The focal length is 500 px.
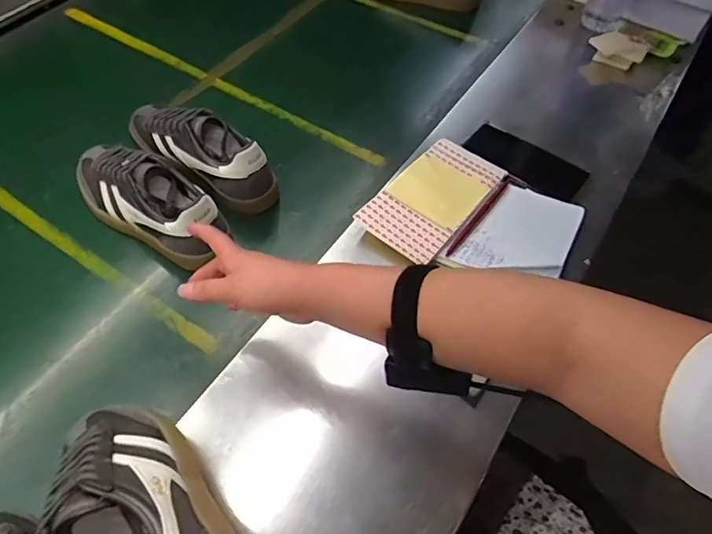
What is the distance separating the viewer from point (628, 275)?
3.901 feet

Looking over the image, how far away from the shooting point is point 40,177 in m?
0.921

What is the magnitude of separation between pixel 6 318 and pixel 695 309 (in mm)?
1350

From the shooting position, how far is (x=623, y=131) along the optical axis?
684 millimetres

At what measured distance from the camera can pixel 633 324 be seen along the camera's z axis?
0.299m

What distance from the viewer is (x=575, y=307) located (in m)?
0.313

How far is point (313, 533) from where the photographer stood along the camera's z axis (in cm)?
42.9

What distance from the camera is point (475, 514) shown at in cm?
51.1

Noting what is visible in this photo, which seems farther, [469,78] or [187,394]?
[469,78]

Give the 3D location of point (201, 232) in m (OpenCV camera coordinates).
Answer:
(-0.141, -0.032, 0.457)

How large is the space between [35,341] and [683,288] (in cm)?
126.6

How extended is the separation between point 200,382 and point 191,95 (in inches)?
18.74

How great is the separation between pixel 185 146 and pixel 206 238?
241 millimetres

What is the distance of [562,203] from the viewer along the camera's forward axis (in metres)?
0.619

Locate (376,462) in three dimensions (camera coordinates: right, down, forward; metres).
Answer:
(0.019, 0.180, 0.460)

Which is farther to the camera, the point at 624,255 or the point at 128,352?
the point at 624,255

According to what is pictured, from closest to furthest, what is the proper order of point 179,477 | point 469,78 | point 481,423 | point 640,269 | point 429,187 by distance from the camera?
1. point 179,477
2. point 481,423
3. point 429,187
4. point 469,78
5. point 640,269

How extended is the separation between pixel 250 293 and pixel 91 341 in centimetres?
25.5

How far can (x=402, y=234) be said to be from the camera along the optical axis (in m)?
0.589

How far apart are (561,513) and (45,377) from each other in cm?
55.6

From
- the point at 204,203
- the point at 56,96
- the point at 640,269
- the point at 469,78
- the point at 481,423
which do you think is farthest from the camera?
the point at 640,269

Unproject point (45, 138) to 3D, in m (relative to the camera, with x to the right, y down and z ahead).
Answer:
(-0.564, -0.234, 0.913)
